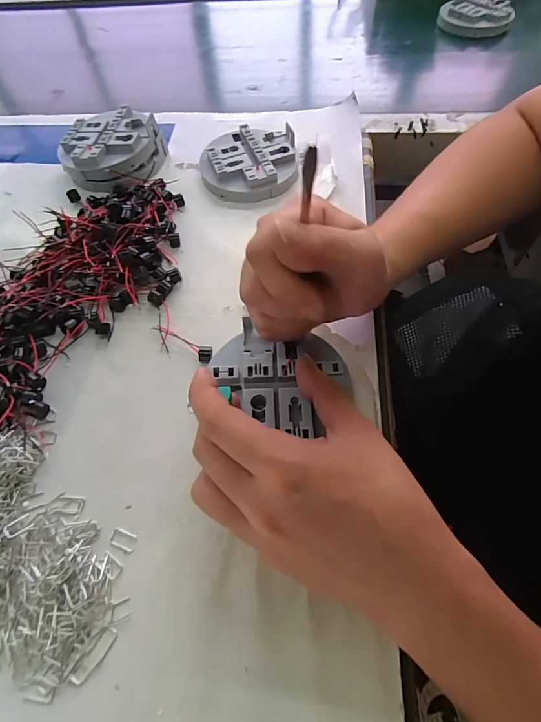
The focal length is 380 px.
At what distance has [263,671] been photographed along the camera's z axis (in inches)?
8.57

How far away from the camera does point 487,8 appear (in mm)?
508

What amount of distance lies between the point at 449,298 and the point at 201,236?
0.29 m

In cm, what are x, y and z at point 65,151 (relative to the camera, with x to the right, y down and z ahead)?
(-21.6, -22.3, 37.5)

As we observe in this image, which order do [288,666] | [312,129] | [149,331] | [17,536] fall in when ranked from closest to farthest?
[288,666]
[17,536]
[149,331]
[312,129]

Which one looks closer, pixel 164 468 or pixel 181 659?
pixel 181 659

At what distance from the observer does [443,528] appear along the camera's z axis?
193 mm

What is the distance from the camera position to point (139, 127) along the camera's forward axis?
37.7cm

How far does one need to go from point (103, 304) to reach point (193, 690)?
25.8cm

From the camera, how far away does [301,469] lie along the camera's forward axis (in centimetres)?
18.6

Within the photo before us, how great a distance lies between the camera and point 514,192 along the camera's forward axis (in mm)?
296

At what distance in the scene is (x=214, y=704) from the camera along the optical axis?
0.701ft

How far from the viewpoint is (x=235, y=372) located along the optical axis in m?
0.27

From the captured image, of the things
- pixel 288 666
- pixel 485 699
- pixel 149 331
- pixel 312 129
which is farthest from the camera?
pixel 312 129

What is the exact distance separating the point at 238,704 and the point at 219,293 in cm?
25.6

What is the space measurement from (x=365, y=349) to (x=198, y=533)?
0.17 m

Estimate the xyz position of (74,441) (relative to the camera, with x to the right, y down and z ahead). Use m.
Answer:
(-0.137, 0.053, 0.273)

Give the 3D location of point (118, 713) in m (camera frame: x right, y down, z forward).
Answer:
(-0.076, 0.171, 0.212)

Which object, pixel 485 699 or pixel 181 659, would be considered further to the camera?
pixel 181 659

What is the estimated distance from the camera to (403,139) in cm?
41.7

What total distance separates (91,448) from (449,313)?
378mm

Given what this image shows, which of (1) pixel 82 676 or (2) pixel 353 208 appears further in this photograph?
(2) pixel 353 208

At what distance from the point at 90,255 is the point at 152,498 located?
7.88 inches
